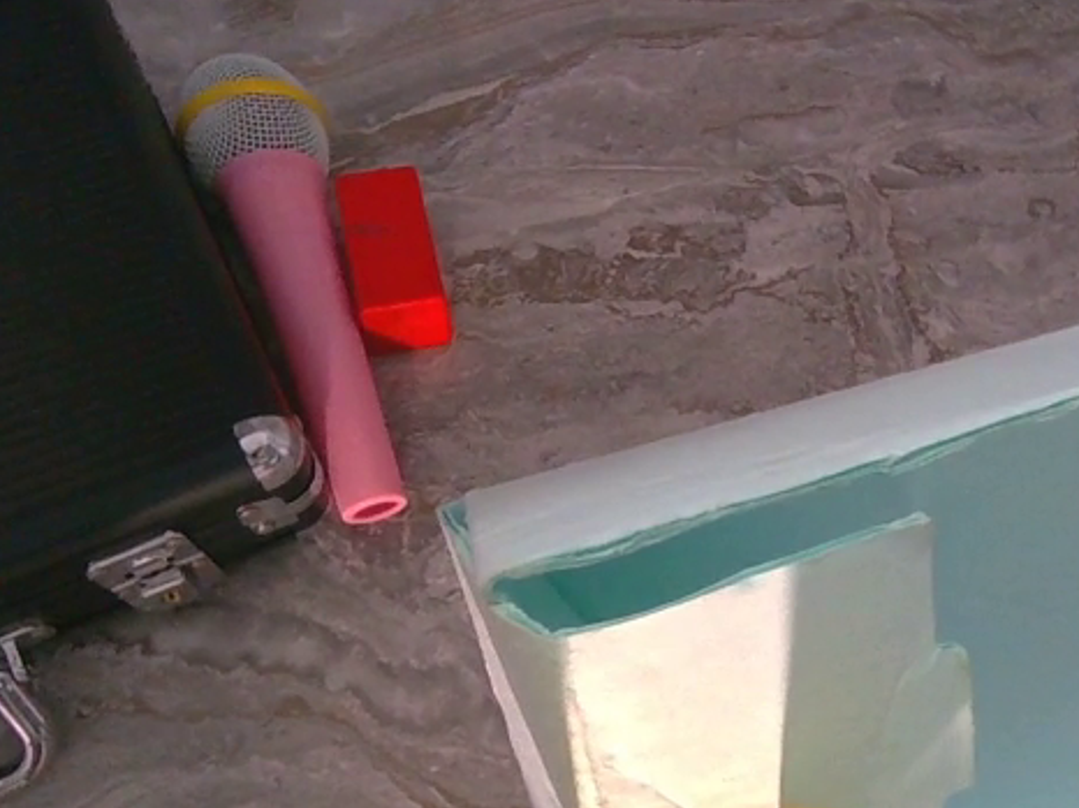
Prompt: I'm trying to figure out the layout here. Is the red block @ 385,221 on the left or the right of the black case @ 112,441 in the photo?
Response: Right

Prompt: In the image, should the black case @ 112,441 move up or down to reach the pink microphone?
Response: Up

Prompt: Which direction in the image, down or up, should the black case @ 112,441 be moved toward the red block @ 385,221?
Response: Up

Prompt: Is the red block @ 385,221 over 4.6 cm wide? (Y/N)
Response: N

Prompt: Right or left: which way would the pink microphone need to move to be horizontally centred in the frame?
Response: Right

